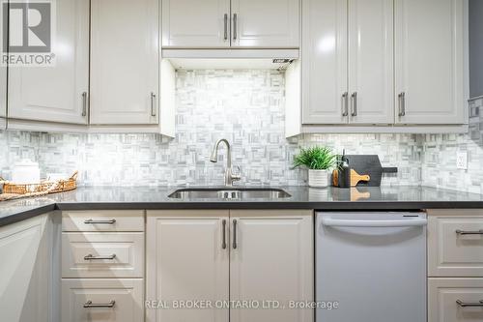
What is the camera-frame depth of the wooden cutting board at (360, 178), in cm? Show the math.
Opposite edges: (350, 177), (370, 177)
Physical size across the view ~ 15.0 cm
Apparent size = 370 - 350 = 20 px
Focal length ~ 280 px
Distance = focal length * physical size / apparent size = 280 * 15.0 / 20 = 210.0 cm
